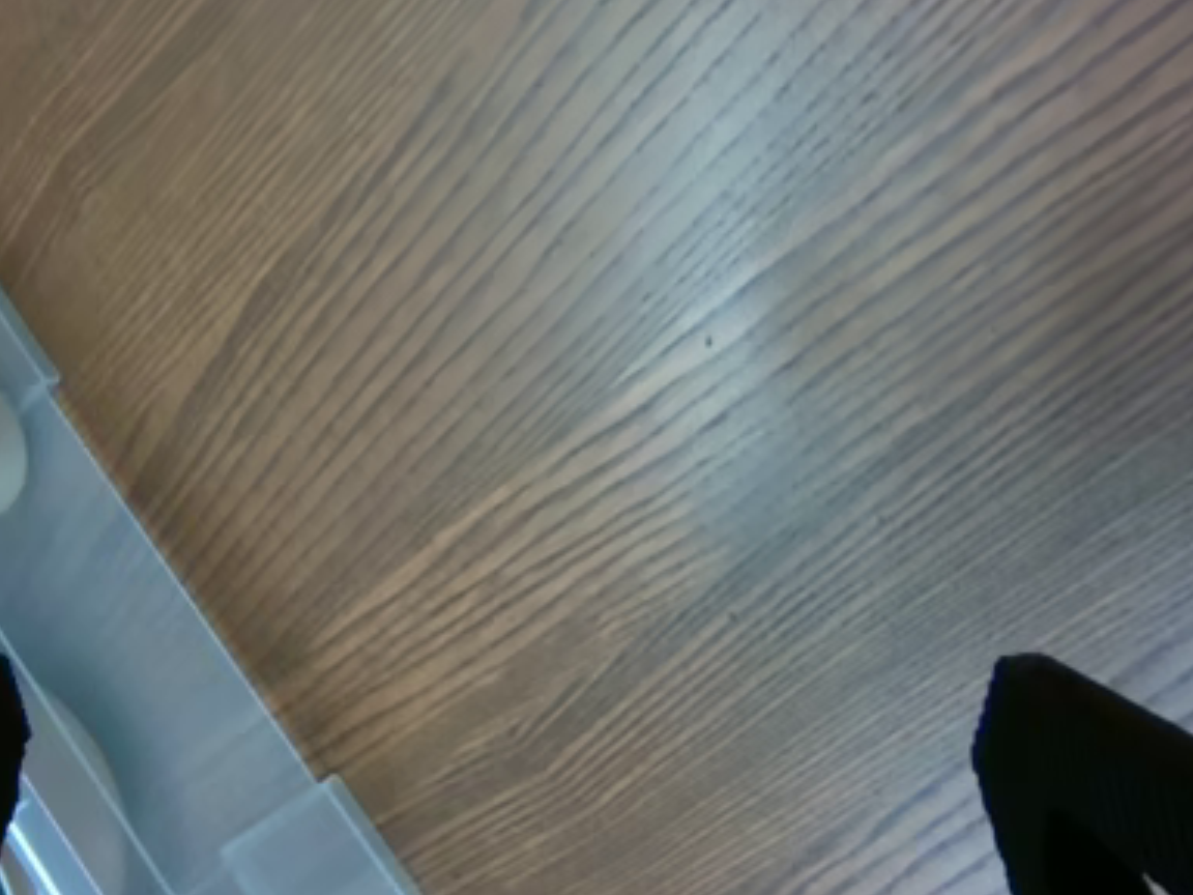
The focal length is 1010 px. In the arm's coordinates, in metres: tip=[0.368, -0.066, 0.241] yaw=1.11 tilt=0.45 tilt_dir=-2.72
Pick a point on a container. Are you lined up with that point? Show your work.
Container: at (178, 812)
Going straight down, the gripper lands at: (757, 345)
Offset right in the image ≈ -0.239 m
Offset up in the image ≈ -0.225 m
Image right, in the arm's axes = (cos(yaw), sin(yaw)) = (cos(1.11), sin(1.11)) = (0.445, 0.896)
Image up, in the arm's axes = (-sin(yaw), cos(yaw)) = (-0.896, 0.445)
Move = offset right * image right + offset up * image up = -0.239 * (0.445, 0.896) + (-0.225) * (-0.896, 0.445) = (0.095, -0.314) m
Goal = tip + move = (0.368, -0.066) + (0.095, -0.314) = (0.463, -0.380) m
Length of the move = sqrt(0.095^2 + (-0.314)^2) = 0.328 m
Lined up (within 0.02 m)? 0.328 >= 0.02, so no
